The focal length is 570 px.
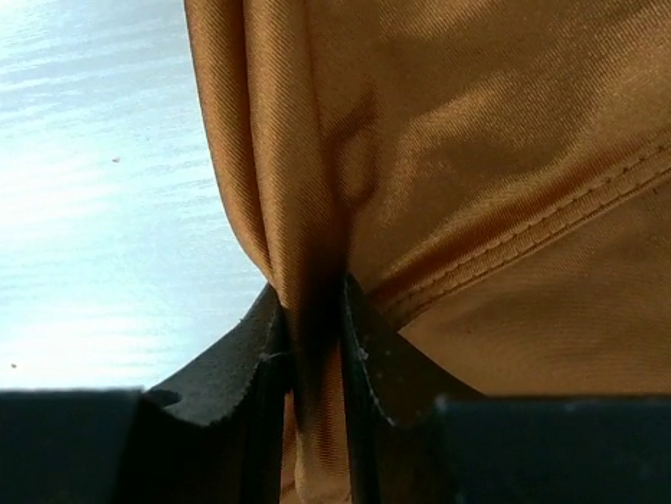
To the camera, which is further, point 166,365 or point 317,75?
point 166,365

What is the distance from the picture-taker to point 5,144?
0.16 m

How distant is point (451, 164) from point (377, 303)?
38mm

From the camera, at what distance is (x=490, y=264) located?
0.436 feet

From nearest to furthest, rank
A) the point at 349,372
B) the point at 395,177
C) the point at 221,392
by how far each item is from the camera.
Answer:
1. the point at 221,392
2. the point at 349,372
3. the point at 395,177

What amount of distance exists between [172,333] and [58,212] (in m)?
0.05

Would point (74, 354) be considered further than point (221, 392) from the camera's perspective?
Yes

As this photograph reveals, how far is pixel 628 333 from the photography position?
0.14 meters

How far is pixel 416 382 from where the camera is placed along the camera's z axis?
0.09 meters

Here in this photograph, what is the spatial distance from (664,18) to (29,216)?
0.18 meters

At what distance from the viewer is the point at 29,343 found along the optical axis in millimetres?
193

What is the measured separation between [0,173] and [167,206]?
0.06 metres

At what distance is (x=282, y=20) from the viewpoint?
112 millimetres

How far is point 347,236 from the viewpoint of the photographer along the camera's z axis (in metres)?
0.13

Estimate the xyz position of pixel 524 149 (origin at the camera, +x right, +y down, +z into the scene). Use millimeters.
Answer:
(43, -23, 127)

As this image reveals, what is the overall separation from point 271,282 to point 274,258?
0.036 ft

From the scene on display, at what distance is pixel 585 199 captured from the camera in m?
0.13

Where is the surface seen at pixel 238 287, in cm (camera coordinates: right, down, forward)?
(-2.8, 1.0, 16.0)

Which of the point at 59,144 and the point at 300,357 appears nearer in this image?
the point at 300,357

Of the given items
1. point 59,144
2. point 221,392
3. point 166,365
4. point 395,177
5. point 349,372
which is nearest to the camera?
point 221,392

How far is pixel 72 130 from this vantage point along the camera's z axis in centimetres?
15.5

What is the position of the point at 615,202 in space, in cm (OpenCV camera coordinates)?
(6.3, -1.1, 12.6)

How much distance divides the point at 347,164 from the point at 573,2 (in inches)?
2.26
